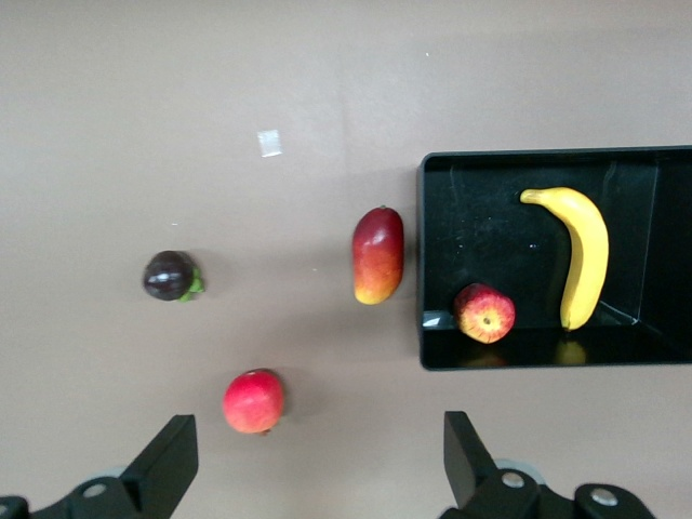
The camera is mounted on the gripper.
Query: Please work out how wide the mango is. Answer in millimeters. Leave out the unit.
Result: 62
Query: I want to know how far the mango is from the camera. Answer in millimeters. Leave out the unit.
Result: 489
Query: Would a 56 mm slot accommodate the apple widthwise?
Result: Nope.
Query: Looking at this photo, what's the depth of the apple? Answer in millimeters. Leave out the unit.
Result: 492
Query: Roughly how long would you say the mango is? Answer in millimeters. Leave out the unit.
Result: 115
